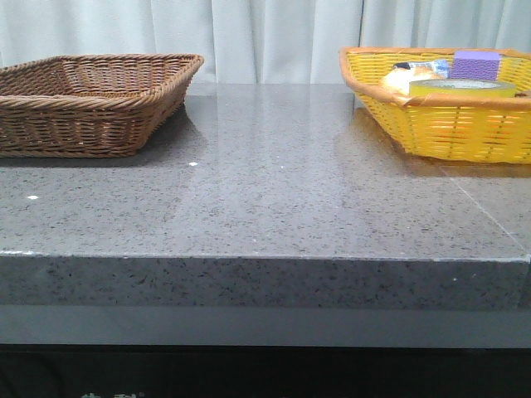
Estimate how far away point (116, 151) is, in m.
0.404
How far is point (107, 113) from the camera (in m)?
0.361
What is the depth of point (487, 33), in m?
0.830
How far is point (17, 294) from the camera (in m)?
0.265
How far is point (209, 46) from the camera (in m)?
0.817
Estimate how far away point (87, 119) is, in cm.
36.8
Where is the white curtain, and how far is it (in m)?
(237, 41), 0.800 m
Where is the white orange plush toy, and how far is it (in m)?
(397, 80), 0.583 m
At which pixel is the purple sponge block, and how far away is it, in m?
(464, 65), 0.592 m
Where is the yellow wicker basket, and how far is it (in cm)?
(488, 128), 34.4 cm
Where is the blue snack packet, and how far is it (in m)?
(439, 67), 0.635 m
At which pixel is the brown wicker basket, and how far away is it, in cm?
(60, 105), 35.2 cm
